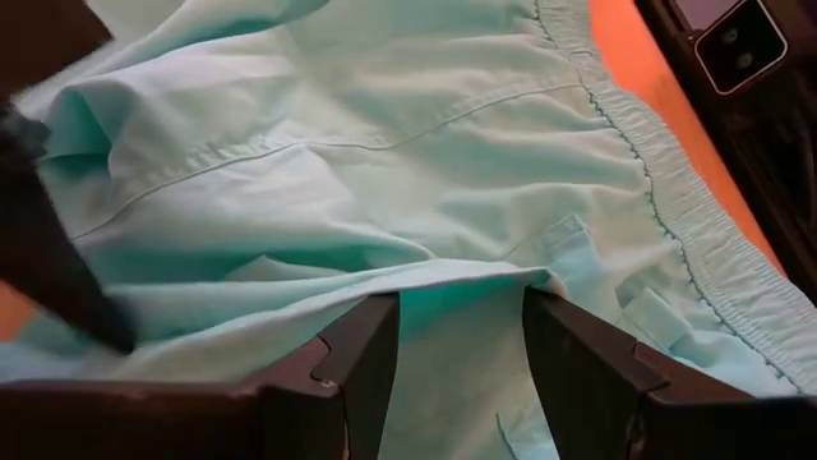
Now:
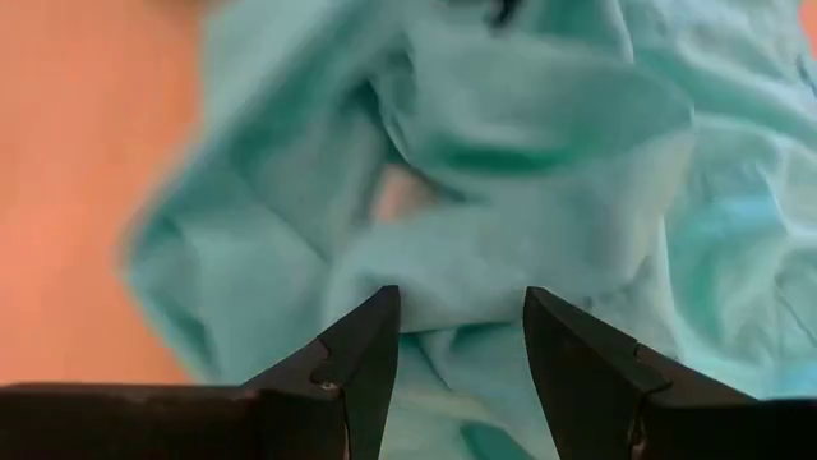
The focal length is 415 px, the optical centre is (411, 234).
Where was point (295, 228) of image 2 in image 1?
hidden
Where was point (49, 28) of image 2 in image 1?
out of view
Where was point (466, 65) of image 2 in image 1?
[301, 249]
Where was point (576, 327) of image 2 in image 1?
on the gripper
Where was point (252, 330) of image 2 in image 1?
out of view
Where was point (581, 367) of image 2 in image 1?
on the gripper
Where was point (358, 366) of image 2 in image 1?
on the gripper
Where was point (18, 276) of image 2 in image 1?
out of view
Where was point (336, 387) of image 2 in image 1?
on the gripper
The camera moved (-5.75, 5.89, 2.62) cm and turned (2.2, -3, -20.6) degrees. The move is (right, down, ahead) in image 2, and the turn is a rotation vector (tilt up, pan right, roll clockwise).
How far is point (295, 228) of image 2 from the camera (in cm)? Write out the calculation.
In image 1: hidden, so can't triangulate
Estimated depth ≈ 14.6 cm
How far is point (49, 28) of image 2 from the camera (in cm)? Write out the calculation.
In image 1: out of view, so can't triangulate
Estimated depth ≈ 16.2 cm
